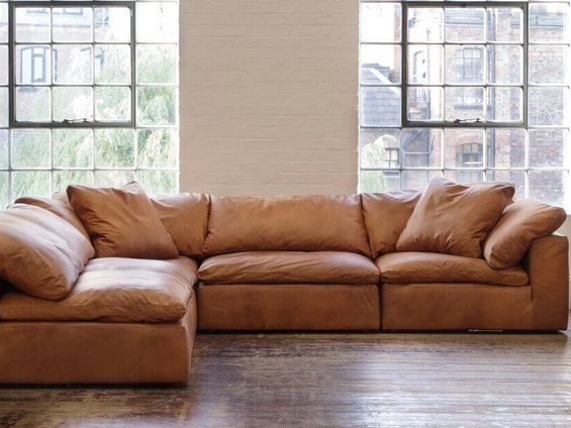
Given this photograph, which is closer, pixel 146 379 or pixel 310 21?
pixel 146 379

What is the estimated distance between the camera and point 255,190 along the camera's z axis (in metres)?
6.45

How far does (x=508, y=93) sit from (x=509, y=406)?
12.3ft

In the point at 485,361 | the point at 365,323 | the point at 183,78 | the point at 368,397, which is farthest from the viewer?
the point at 183,78

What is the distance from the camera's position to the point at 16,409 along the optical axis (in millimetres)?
3523

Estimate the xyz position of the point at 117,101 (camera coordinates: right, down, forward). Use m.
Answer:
(-1.39, -0.94, 6.57)

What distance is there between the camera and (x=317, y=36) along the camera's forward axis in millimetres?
6444

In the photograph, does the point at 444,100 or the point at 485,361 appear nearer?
the point at 485,361

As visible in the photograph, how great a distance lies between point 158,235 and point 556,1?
12.7ft

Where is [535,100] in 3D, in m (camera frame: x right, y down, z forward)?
(2.10, -0.96, 6.73)

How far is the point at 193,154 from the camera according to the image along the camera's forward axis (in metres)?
6.43

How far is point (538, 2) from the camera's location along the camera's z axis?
22.0 ft

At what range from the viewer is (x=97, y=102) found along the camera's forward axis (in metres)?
6.57

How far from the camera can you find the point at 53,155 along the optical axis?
6560 mm

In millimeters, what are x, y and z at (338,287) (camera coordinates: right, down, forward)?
(347, 485, 5266)

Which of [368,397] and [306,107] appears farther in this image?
[306,107]

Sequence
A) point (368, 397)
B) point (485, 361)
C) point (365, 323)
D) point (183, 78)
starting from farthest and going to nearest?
point (183, 78) > point (365, 323) > point (485, 361) > point (368, 397)

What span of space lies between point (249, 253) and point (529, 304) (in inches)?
75.0

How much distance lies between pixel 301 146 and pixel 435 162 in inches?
45.6

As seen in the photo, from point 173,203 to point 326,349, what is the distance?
6.03 feet

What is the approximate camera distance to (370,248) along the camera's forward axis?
5.86 meters

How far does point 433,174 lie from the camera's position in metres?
6.69

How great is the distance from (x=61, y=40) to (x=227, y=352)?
330 cm
